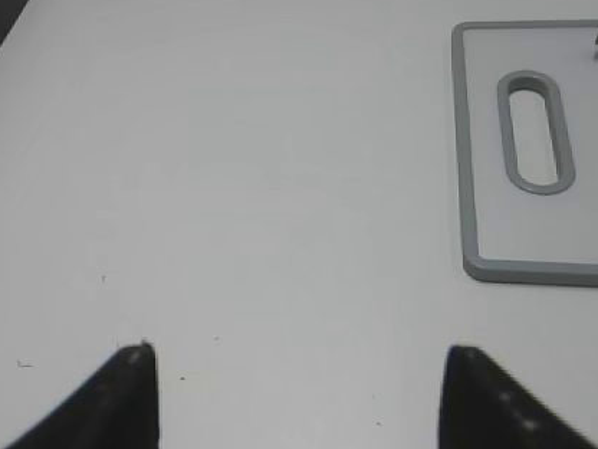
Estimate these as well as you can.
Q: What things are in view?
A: White surface, grey-rimmed board, dark gripper fingers
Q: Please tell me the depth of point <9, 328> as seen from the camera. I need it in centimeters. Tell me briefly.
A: Looks like 40.7 cm.
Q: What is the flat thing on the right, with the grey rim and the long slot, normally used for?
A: It looks like a cutting board, which is normally used for chopping food on.
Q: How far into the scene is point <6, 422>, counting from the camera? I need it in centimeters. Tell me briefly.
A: Roughly 37.0 cm.
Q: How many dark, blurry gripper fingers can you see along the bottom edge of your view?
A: I can see two gripper fingers.
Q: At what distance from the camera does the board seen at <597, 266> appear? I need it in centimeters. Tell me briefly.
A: Around 39.0 cm.
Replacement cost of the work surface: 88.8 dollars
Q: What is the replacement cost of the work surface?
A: 88.8 dollars
